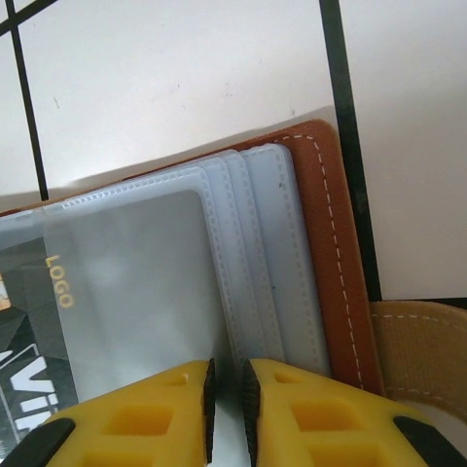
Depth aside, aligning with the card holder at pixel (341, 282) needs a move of 2.2 cm right and 2.9 cm up.
